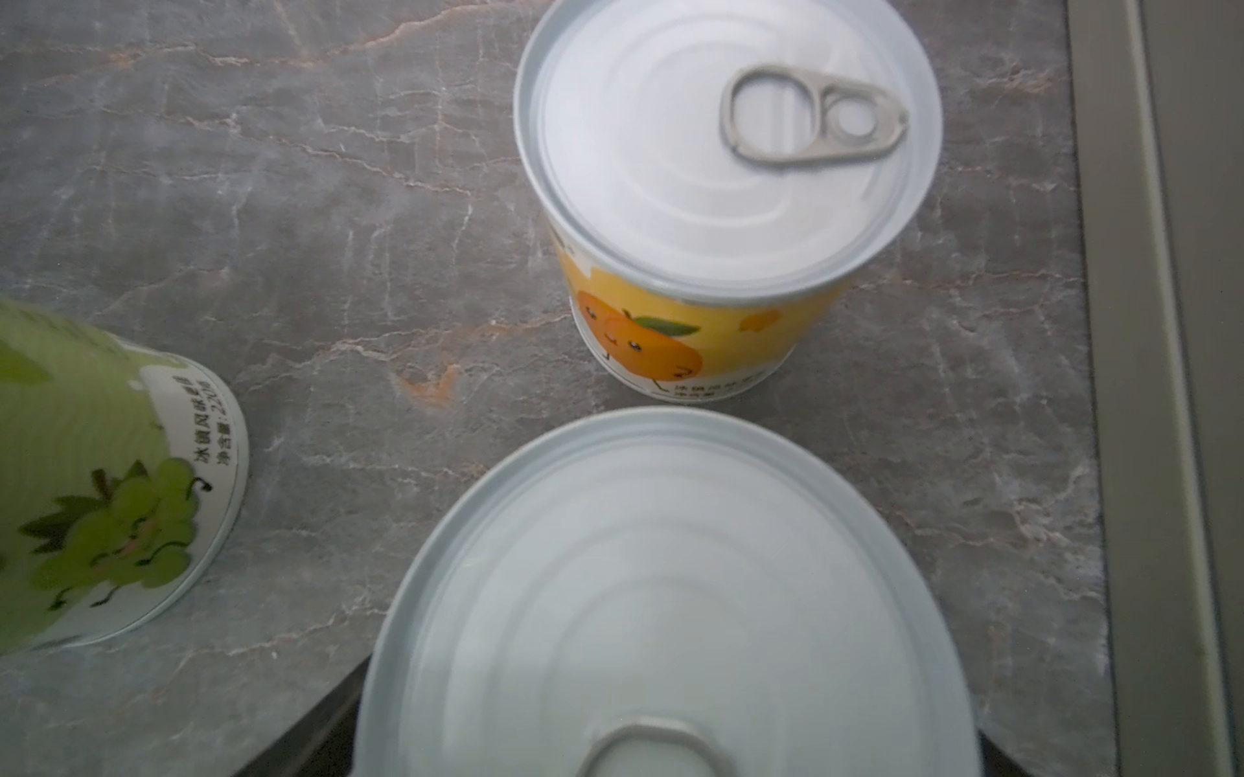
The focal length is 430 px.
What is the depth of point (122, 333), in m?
0.14
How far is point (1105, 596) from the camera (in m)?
0.11
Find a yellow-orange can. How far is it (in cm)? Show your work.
Location: (727, 169)
Endpoints: (541, 202), (922, 202)
Span in the image = 922 - 541 = 381 px
True span ≈ 6.3 cm
Distance = focal length · true span / span in the image = 430 · 6.3 / 381 = 7.1 cm
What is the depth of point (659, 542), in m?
0.06
